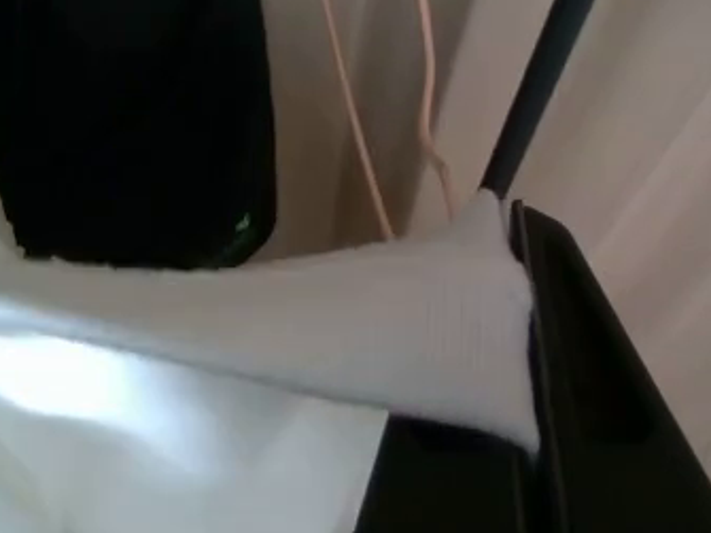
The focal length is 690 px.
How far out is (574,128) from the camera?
72.8 cm

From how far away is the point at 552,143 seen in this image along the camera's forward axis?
757 millimetres

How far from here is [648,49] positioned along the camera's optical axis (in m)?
0.62

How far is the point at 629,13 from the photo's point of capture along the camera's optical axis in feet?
1.97

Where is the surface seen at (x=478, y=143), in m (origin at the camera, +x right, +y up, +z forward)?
(0.135, 0.134, 0.744)

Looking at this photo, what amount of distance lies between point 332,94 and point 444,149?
0.15 m

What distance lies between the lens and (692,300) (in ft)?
2.93

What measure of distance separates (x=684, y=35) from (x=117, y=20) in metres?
0.47

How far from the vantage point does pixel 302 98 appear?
0.81 metres

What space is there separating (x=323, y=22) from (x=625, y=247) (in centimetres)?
45.4

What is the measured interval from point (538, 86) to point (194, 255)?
434mm

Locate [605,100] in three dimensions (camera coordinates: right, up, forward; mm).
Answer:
(257, 170, 682)

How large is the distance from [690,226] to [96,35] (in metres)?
0.65

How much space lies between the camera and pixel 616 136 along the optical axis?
709 millimetres

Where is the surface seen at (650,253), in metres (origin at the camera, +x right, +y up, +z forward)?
(0.378, 0.016, 0.848)

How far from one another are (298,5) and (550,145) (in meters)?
0.31

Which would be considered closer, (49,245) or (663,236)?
(49,245)

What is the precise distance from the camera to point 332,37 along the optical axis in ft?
2.35

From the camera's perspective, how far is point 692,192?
74.2cm
